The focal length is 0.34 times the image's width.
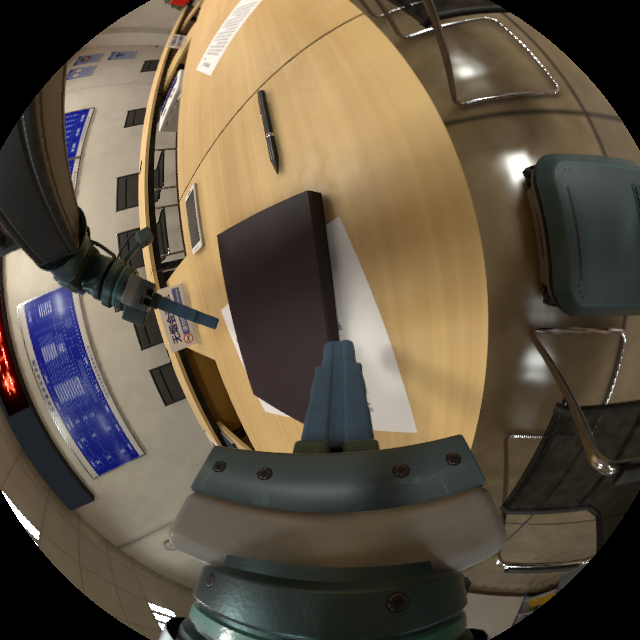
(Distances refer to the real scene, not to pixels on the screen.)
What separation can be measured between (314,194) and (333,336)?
126 millimetres

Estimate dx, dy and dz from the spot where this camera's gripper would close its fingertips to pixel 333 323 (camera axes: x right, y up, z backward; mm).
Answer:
(-3, 20, -30)

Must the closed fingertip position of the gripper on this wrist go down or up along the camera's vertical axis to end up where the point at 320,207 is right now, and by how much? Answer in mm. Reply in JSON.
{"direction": "up", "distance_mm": 119}

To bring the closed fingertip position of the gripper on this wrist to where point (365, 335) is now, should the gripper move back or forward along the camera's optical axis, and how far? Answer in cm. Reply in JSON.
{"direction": "forward", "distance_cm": 2.0}

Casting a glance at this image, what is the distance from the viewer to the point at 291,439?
1.171 ft

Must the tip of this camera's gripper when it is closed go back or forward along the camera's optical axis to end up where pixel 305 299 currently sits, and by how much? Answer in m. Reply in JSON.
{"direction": "forward", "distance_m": 0.029}

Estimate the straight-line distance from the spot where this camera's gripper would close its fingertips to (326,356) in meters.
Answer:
0.03

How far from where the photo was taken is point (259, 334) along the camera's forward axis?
0.879ft

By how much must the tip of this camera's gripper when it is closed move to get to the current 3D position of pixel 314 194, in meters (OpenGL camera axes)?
(-0.020, 0.128, 0.005)

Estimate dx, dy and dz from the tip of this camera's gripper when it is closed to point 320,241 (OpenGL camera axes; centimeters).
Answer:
(-1.5, 8.8, -0.7)

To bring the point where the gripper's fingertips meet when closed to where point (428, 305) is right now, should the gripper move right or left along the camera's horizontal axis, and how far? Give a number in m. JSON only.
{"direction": "right", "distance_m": 0.062}

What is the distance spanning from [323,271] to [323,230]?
36mm

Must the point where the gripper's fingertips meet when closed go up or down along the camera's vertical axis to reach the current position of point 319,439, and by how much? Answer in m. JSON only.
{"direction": "down", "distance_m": 0.020}

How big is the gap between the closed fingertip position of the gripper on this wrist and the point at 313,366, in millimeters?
60

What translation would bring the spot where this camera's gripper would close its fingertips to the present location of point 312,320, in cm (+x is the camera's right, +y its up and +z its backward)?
(-2.2, 2.3, -3.1)

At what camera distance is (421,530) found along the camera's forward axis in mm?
27

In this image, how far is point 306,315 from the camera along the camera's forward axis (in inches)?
7.88

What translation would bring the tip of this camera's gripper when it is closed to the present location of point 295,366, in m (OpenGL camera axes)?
(-0.042, -0.028, -0.071)

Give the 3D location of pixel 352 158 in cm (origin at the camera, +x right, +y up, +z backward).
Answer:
(2.6, 12.8, -13.9)
